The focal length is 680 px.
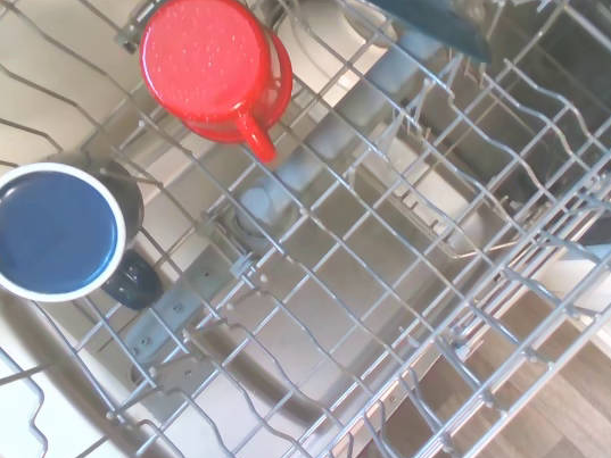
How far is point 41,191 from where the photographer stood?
0.408 meters

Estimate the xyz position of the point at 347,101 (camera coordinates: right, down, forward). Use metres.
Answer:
(0.030, -0.091, 0.482)

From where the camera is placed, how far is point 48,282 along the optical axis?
16.35 inches

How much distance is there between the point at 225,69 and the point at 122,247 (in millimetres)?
123

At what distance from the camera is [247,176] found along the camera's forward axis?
517 mm

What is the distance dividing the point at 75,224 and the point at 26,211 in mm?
28

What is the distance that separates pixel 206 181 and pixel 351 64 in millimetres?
362

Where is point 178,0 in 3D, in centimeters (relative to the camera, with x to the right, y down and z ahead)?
(-7.6, -13.7, 41.3)

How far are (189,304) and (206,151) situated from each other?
1.059 ft

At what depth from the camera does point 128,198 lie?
0.452m

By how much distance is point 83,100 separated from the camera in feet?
2.499

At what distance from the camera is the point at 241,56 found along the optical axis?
41.1 centimetres

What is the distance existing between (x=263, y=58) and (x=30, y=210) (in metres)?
0.164

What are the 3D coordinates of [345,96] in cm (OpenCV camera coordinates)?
(2.8, -9.5, 48.5)

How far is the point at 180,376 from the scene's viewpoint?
22.33 inches

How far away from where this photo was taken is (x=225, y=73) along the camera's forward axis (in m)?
0.412

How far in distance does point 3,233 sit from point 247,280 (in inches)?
6.04

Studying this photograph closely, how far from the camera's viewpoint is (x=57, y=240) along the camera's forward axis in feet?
1.358
